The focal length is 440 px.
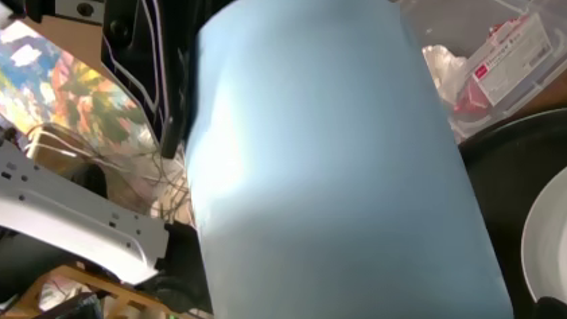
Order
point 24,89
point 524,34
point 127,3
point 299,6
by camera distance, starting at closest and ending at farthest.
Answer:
point 299,6
point 127,3
point 524,34
point 24,89

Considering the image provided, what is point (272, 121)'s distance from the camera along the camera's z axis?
0.298 feet

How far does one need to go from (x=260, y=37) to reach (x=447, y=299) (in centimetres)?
6.8

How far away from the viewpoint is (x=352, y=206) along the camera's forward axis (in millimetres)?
79

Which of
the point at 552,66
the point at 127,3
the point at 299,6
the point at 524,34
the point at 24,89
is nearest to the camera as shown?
the point at 299,6

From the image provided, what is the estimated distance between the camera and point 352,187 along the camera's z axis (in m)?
0.081

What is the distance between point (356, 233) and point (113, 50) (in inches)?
4.53

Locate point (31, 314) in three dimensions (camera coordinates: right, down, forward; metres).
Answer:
(-1.027, 0.634, 1.841)

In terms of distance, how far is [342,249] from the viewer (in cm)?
7.7

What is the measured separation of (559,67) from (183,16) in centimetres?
45.2

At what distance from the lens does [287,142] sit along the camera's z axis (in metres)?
0.088

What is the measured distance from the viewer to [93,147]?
284.4 centimetres

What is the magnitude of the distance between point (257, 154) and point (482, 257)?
1.92 inches

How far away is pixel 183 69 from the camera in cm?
11.0

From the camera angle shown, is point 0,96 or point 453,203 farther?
point 0,96

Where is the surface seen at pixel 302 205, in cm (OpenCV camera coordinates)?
(0.4, 0.9, 8.2)

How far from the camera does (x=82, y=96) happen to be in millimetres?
2678

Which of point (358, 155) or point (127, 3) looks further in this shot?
point (127, 3)

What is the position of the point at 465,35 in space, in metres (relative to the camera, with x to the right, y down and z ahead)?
(0.243, -0.166, 0.569)

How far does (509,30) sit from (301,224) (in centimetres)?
39.3

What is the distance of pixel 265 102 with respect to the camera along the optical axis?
93 millimetres

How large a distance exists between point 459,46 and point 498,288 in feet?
1.797

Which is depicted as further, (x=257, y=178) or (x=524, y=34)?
(x=524, y=34)
